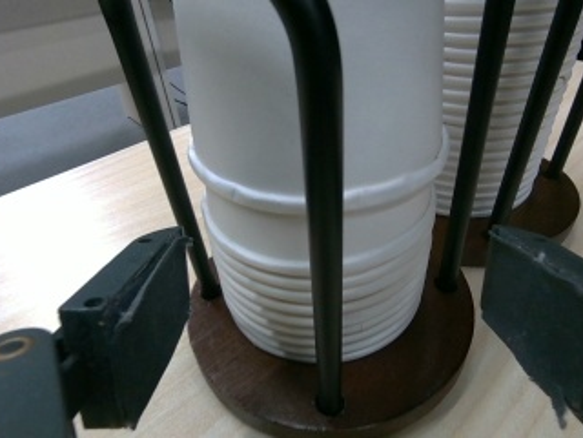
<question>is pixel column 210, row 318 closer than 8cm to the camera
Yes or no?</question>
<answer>No.</answer>
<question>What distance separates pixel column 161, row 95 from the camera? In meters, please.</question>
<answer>Close to 1.457m.</answer>
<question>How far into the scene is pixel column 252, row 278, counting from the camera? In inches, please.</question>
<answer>The depth is 4.3in.</answer>
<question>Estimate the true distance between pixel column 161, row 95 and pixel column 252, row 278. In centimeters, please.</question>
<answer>About 149.9cm, straight-line.</answer>
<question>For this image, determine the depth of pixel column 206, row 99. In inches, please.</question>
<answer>It's 3.4in away.</answer>
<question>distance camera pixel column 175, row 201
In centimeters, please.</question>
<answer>The depth is 11.7cm.</answer>
